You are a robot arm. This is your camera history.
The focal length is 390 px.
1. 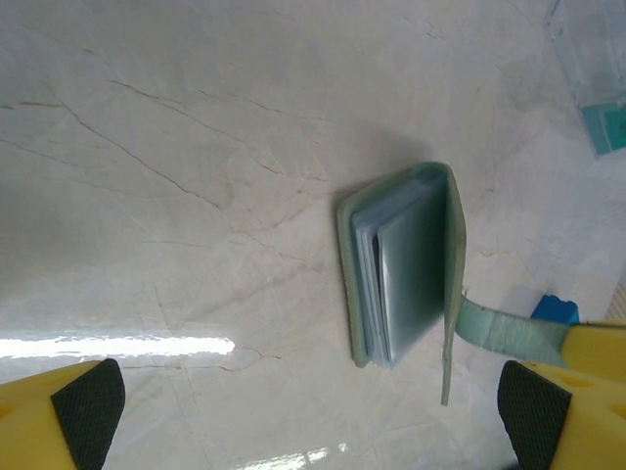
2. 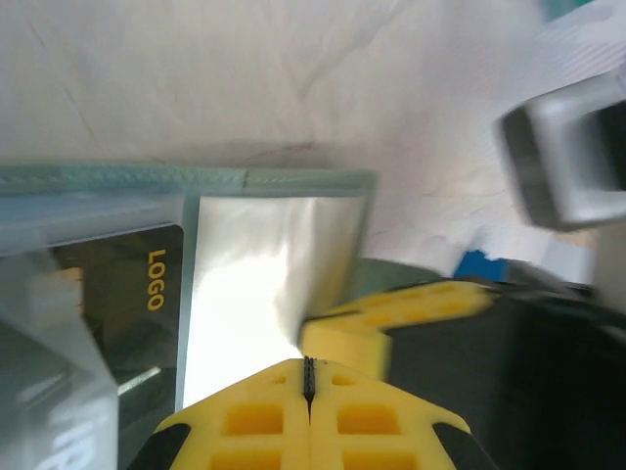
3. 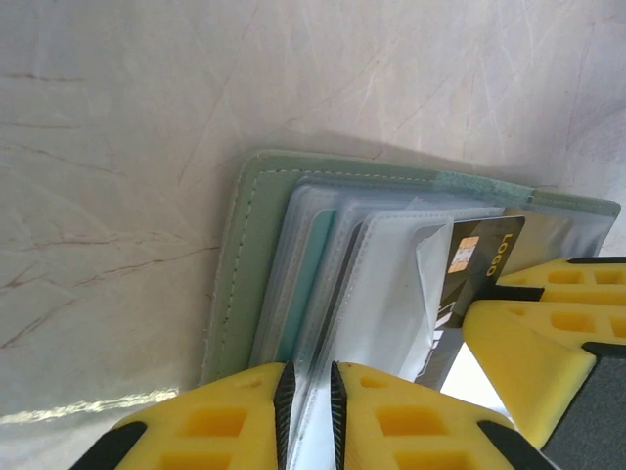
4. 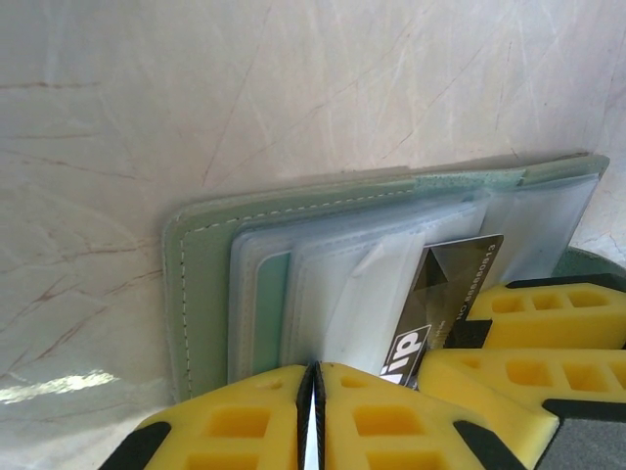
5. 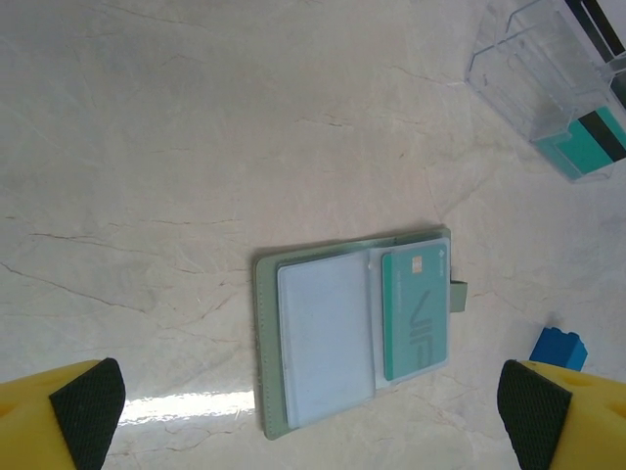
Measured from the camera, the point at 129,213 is 17 cm away.
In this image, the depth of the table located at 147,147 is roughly 17 cm.
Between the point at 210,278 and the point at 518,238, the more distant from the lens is the point at 518,238.
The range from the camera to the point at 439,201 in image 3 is 10 cm.
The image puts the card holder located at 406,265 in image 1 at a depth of 20 cm.
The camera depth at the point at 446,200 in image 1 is 20 cm.
